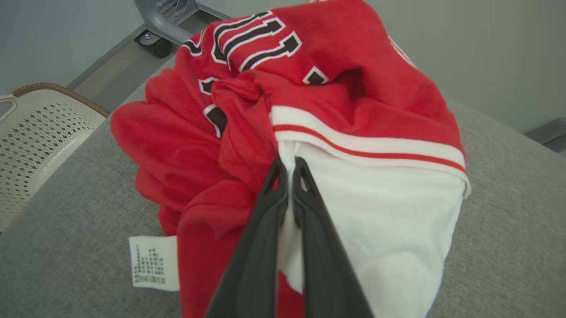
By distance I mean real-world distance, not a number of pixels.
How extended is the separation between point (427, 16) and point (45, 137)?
657mm

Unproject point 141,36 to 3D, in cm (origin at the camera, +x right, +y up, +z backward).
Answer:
(-31.0, 25.7, -46.3)

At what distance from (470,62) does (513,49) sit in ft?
0.193

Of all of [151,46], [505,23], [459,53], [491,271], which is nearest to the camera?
[491,271]

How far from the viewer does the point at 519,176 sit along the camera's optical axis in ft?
0.467

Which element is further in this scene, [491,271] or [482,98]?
[482,98]

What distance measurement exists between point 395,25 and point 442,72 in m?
0.139

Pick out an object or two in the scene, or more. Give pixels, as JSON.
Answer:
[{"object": "grey cloth table", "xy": [66, 239]}, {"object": "white care label", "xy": [152, 262]}, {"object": "garment", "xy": [336, 106]}, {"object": "pale perforated basket", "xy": [35, 133]}]

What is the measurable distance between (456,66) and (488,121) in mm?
288

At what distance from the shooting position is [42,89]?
12.46 inches

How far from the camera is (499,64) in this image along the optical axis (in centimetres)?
34.7

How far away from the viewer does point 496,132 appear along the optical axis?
163 mm

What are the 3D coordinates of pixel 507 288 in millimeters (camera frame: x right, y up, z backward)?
(137, -82, -120)

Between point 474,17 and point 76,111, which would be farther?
point 76,111

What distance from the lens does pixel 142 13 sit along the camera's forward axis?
42.5 cm

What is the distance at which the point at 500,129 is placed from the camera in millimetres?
163

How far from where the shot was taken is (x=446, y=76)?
402mm

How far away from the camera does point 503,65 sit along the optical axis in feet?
1.137
